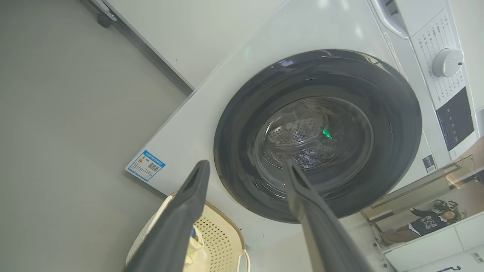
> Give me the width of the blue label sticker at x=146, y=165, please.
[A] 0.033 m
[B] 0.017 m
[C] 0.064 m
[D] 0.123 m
[C] 0.064 m
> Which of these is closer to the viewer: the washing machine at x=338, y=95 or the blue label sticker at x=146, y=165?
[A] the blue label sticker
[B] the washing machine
[B] the washing machine
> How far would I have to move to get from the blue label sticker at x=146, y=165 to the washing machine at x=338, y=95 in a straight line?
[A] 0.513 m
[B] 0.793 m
[A] 0.513 m
